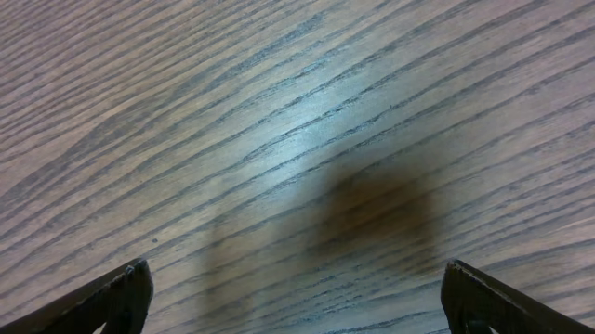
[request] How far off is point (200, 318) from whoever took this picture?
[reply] About 13.8 centimetres
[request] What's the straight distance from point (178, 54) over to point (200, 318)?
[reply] About 12.3 centimetres
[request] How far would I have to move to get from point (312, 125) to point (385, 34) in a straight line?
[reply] About 4.8 centimetres
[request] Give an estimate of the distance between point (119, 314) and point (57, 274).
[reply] About 10.2 centimetres
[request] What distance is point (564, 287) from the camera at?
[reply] About 11.5 centimetres
